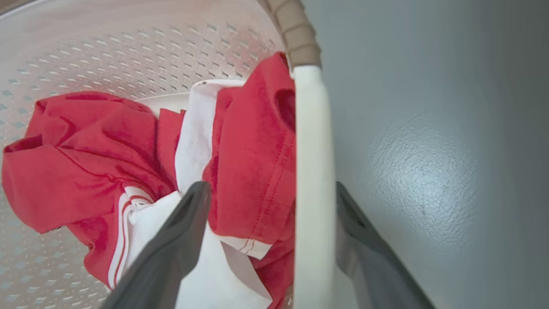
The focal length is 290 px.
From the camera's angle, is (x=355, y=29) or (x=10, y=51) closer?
(x=10, y=51)

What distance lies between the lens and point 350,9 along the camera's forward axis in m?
0.262

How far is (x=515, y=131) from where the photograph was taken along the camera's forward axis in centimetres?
22.1

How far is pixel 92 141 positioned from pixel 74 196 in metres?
0.042

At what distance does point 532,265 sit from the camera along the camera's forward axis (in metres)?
0.206

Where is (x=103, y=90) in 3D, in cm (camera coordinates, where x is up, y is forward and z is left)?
(5.4, 23.1, 14.4)

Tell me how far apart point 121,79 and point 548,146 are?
0.324 m

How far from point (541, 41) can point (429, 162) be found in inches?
4.71

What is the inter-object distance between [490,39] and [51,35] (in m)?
0.321

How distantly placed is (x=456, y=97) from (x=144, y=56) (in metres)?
0.248

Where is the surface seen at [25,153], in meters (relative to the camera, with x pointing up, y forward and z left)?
(0.001, 0.185, 0.175)

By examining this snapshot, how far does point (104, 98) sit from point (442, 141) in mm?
276

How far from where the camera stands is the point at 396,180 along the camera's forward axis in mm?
232

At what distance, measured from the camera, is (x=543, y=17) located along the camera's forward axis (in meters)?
0.218

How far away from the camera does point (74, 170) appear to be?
7.33 inches

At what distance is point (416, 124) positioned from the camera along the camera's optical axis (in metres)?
0.245

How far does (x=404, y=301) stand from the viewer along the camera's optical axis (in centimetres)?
6.4

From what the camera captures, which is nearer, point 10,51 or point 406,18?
point 10,51

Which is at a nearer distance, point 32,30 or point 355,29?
point 32,30

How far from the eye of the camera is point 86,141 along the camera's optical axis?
0.190 m

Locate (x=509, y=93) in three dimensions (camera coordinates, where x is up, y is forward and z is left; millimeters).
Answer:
(46, 226, -180)
